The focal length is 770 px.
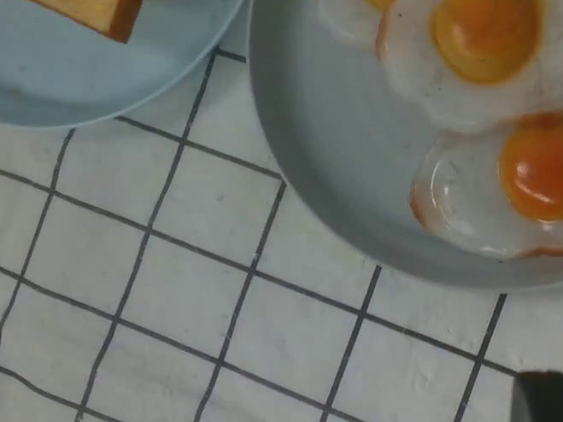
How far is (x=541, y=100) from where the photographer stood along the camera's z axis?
0.278 meters

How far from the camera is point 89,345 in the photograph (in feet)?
1.085

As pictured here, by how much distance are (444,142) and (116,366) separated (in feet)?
0.536

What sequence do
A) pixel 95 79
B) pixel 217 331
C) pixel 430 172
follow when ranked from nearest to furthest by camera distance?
pixel 430 172
pixel 217 331
pixel 95 79

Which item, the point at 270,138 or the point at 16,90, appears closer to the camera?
the point at 270,138

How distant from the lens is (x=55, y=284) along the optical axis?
33.8 cm

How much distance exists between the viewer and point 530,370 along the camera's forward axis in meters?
0.284

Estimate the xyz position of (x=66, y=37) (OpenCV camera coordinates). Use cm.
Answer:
(-9.4, -7.6, 34.7)

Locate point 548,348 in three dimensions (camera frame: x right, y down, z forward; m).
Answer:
(0.099, 0.051, 0.283)

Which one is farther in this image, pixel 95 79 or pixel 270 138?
pixel 95 79

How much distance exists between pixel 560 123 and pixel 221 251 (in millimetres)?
141

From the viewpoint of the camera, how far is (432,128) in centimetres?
29.9

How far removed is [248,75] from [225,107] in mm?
26

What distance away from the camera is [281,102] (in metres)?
0.311

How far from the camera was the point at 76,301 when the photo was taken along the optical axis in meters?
0.332

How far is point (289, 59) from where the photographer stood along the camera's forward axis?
0.314 meters

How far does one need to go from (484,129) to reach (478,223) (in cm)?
3.5

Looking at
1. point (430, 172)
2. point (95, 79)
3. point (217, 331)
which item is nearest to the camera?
point (430, 172)

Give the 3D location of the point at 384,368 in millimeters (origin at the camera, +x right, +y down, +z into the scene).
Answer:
(40, 61, 298)

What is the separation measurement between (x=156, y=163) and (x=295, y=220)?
65 millimetres

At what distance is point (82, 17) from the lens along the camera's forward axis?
304 millimetres

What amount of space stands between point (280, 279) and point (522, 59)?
125 millimetres
